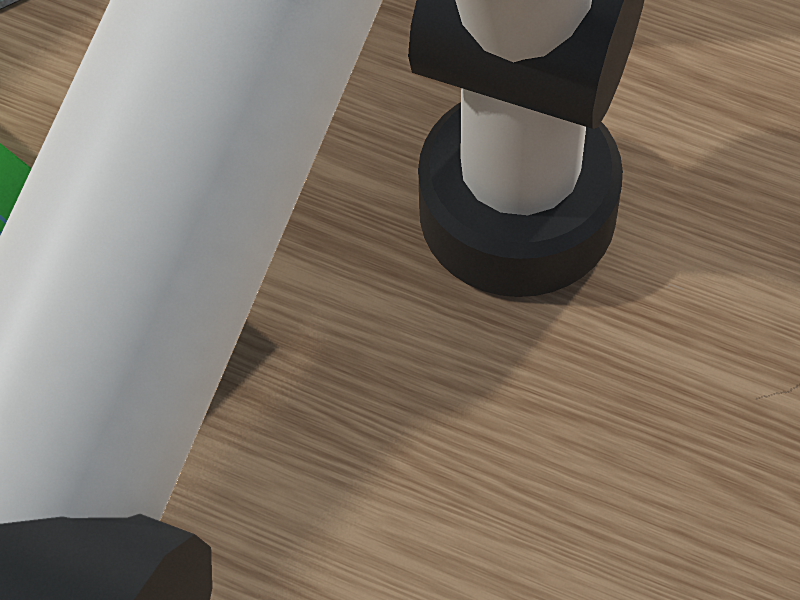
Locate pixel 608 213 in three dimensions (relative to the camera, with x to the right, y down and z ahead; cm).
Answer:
(7.2, -3.0, 61.1)

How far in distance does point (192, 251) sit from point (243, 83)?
2.8 cm

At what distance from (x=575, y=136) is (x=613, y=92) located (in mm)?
26

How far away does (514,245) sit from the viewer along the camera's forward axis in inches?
23.73

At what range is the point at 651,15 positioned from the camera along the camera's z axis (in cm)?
69.0

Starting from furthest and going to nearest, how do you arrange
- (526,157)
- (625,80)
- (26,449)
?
1. (625,80)
2. (526,157)
3. (26,449)

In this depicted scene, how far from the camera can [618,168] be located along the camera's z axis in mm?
618

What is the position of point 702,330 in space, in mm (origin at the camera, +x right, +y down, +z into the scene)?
(106, 11, 624)

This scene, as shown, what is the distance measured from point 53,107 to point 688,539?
28.8cm

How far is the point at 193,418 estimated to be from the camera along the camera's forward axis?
0.918 ft

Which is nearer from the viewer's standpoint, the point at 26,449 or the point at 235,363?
the point at 26,449

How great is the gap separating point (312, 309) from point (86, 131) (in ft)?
1.17

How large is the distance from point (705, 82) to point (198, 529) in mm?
256

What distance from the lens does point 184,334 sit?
27.4 cm

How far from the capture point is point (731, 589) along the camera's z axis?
57.8cm

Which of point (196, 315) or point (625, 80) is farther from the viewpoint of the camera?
point (625, 80)

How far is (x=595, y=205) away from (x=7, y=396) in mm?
369

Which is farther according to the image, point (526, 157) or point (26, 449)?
point (526, 157)

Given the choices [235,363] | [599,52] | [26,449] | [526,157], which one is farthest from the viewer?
[235,363]

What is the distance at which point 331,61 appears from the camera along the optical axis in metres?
0.29

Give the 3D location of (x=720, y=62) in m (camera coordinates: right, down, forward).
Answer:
(0.122, -0.091, 0.679)

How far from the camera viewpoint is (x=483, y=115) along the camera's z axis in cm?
56.5

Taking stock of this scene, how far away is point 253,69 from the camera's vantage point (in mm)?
279
